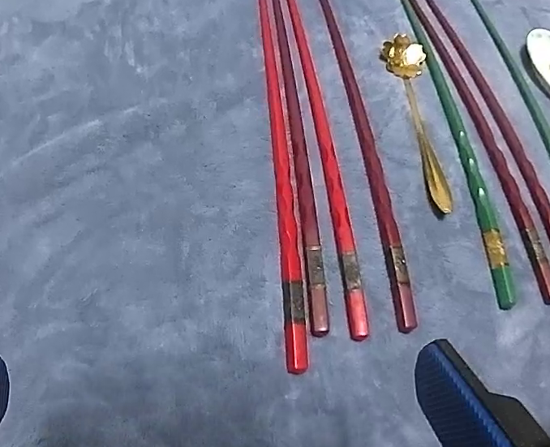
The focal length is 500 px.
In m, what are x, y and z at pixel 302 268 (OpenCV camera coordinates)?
(0.013, 0.020, 0.227)

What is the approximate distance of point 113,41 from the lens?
0.944ft

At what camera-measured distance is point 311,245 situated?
0.755ft

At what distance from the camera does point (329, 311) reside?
219 millimetres

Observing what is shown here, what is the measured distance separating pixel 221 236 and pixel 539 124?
0.676 feet

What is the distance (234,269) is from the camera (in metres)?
0.224

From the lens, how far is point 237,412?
196 mm

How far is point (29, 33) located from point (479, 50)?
306 mm

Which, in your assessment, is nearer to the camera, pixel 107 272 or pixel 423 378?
pixel 423 378

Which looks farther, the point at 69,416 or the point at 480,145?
the point at 480,145

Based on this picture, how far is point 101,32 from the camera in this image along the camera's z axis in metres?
0.292

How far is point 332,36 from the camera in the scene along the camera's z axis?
0.974ft

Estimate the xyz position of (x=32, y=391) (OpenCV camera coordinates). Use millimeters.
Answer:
(-104, 75, 191)

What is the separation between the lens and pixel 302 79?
0.280 meters

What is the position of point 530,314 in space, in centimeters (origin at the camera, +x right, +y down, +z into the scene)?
(12.8, 4.5, 22.2)

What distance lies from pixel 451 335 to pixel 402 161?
94 millimetres

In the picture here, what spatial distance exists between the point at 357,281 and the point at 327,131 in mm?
84

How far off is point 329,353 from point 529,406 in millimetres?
101

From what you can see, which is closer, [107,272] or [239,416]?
[239,416]

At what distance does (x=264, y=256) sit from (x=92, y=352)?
0.289 ft

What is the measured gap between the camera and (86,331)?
8.12 inches

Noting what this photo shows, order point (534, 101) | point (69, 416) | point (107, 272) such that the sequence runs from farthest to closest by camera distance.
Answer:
1. point (534, 101)
2. point (107, 272)
3. point (69, 416)

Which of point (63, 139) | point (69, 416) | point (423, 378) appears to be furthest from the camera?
point (63, 139)
